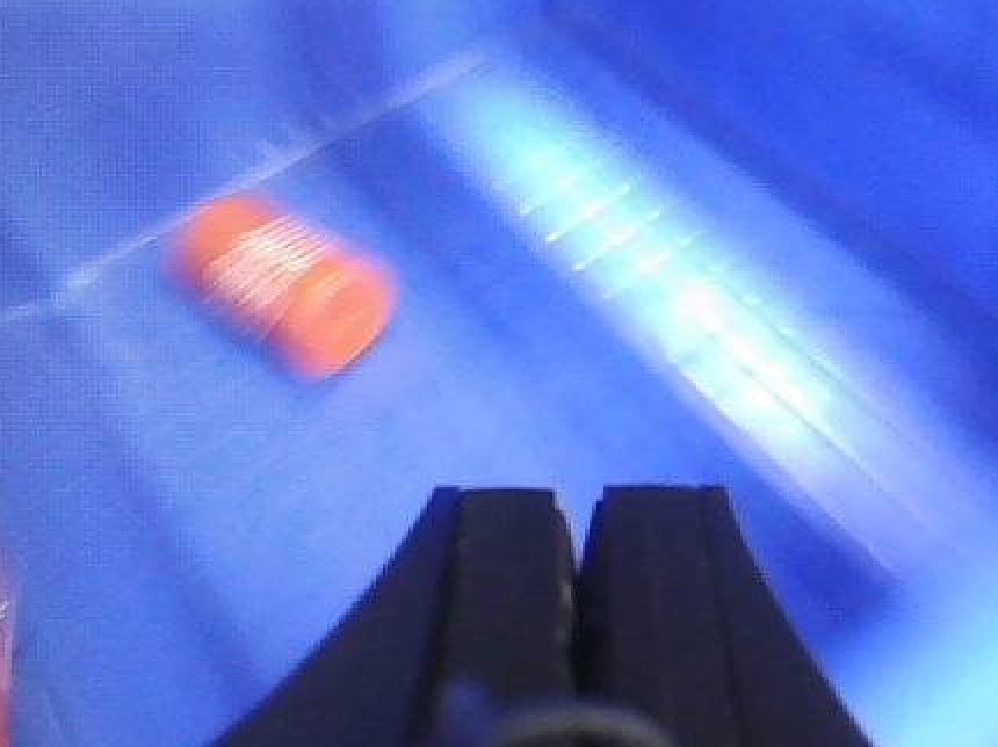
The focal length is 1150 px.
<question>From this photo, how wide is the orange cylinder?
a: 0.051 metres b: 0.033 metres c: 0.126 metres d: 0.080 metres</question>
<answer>a</answer>
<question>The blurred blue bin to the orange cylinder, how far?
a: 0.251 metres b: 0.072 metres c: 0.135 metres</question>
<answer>a</answer>
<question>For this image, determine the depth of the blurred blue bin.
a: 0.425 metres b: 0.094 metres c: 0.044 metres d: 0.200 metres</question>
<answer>a</answer>
